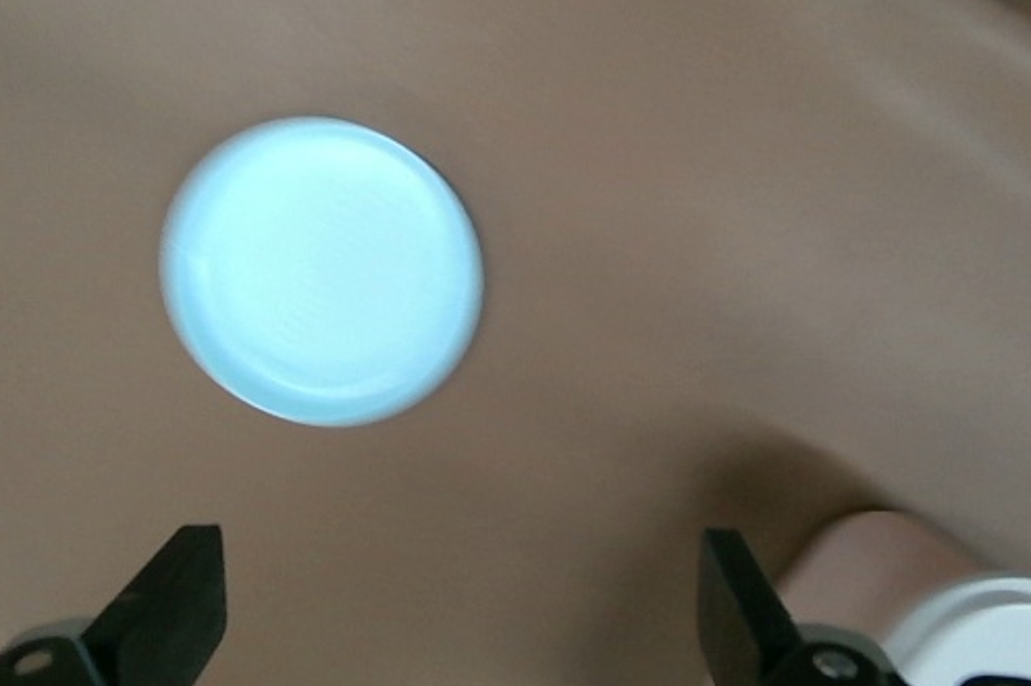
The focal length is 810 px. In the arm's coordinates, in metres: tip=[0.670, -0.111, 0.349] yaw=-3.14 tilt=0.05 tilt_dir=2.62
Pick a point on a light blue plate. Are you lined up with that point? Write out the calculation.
Light blue plate: at (323, 260)
Going straight down, the gripper lands at: (470, 307)
Error right in the image ≈ -0.090 m
Error up in the image ≈ 0.031 m
Image right, in the arm's axes = (cos(yaw), sin(yaw)) = (cos(-3.14), sin(-3.14)) = (-1.000, -0.002)
Image up, in the arm's axes = (-sin(yaw), cos(yaw)) = (0.002, -1.000)
Move = error right · image right + error up · image up = -0.090 · (-1.000, -0.002) + 0.031 · (0.002, -1.000) = (0.090, -0.031) m
Target = tip + move = (0.670, -0.111) + (0.090, -0.031) = (0.760, -0.142) m
Distance to move = √(0.090² + (-0.031)²) = 0.095 m
Lined up (within 0.02 m)? 0.095 ≥ 0.02, so no
